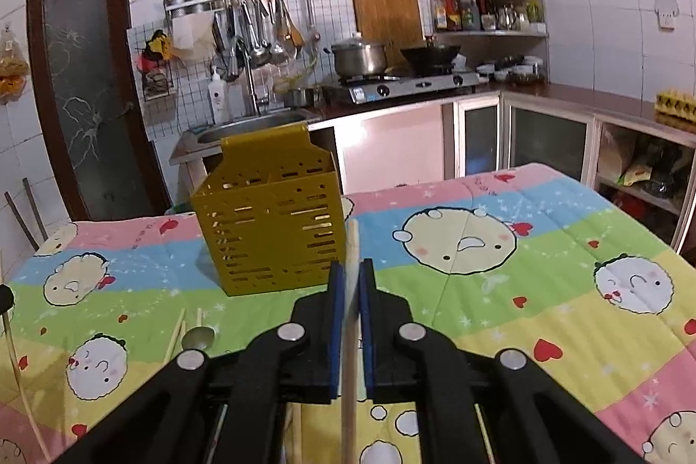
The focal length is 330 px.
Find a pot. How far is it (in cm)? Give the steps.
Location: (358, 56)
Edges: (335, 70), (384, 46)
Size in pixels = √((384 - 335)² + (70 - 46)²) = 55 px
Actual size ≈ 24.6 cm
Distance = focal length · actual size / size in pixels = 330 · 24.6 / 55 = 147.6 cm
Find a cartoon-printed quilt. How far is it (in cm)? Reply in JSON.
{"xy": [520, 257], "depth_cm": 32.6}
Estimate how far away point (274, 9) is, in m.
1.46
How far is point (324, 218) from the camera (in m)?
0.33
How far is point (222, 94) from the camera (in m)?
1.48
